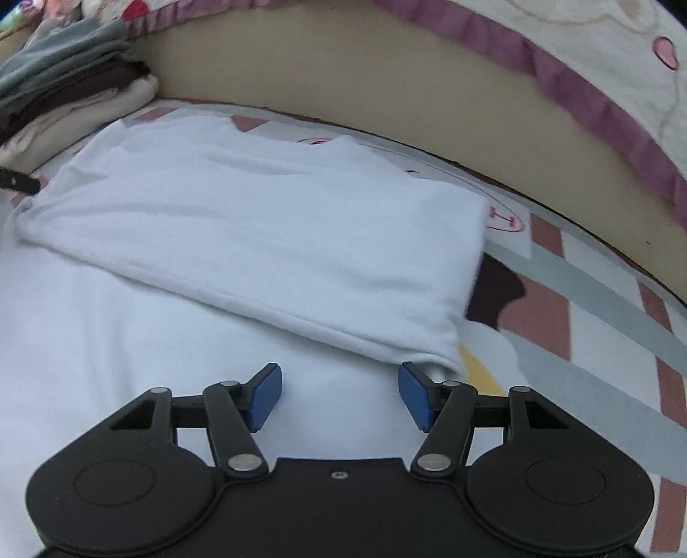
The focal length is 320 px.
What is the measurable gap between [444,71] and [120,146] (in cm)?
41.4

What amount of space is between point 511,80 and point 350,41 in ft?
0.65

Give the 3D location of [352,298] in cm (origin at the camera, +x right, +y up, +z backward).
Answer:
(0.4, -0.1, -17.9)

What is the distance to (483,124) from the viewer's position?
30.4 cm

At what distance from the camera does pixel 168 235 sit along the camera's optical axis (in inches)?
8.33

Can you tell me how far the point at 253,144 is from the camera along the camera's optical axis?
0.33 meters

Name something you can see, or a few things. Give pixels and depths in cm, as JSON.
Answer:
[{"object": "checked blanket", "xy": [601, 309], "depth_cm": 23.6}, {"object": "white garment", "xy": [258, 223], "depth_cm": 22.7}]

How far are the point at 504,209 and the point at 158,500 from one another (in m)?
0.37

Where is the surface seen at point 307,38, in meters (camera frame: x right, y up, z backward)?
(-0.050, 0.339, -0.318)

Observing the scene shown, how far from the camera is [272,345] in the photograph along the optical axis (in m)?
0.17

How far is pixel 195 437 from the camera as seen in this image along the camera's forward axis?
0.408 ft

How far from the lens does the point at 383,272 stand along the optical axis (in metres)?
0.20

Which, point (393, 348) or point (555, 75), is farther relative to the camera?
point (555, 75)

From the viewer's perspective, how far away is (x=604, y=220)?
290mm

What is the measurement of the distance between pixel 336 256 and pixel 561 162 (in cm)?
29.4

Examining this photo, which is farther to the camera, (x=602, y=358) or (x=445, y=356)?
(x=602, y=358)

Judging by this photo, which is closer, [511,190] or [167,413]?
[167,413]

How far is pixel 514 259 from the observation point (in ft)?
0.85
